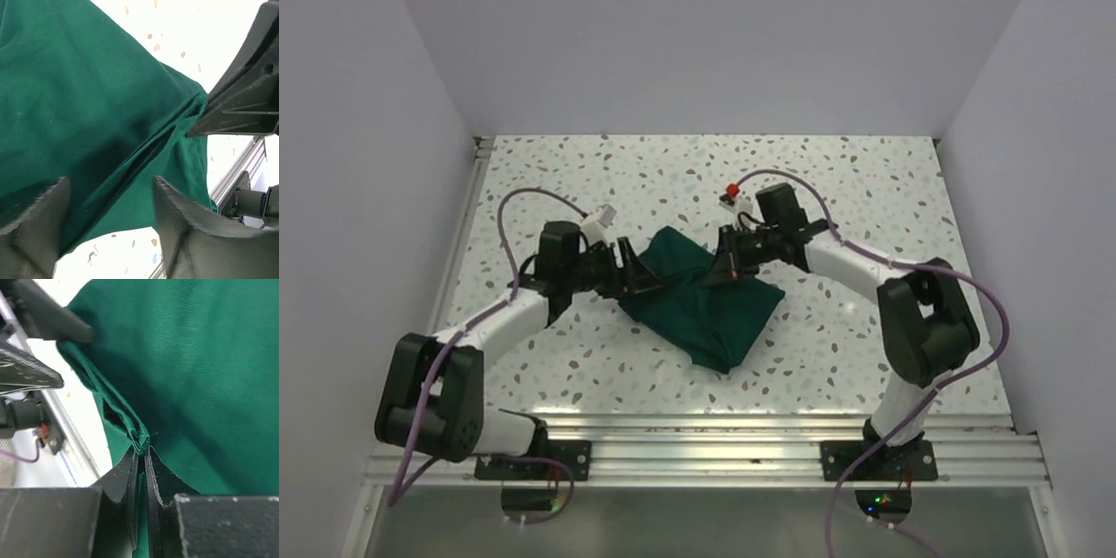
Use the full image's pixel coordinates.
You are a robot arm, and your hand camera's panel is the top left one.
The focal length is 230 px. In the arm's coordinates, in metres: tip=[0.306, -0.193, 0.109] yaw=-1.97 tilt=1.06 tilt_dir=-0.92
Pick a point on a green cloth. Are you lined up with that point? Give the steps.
Green cloth: at (68, 116)
Spot straight below the gripper: (75, 172)
Offset right in the image ~ -0.010 m
Offset up in the image ~ 0.044 m
Image right, in the arm's axes = (cos(yaw), sin(yaw)) = (cos(-1.97), sin(-1.97)) = (-0.389, -0.921)
Image up, in the arm's axes = (-sin(yaw), cos(yaw)) = (0.921, -0.389)
Move = offset right * image right + offset up * image up = -0.010 * (-0.389, -0.921) + 0.044 * (0.921, -0.389) = (0.044, -0.008) m
Target = tip + move = (0.306, -0.193) + (0.044, -0.008) = (0.350, -0.201) m
Distance to move = sqrt(0.044**2 + (-0.008)**2) = 0.045 m
Lined up (within 0.02 m)? 0.045 >= 0.02, so no
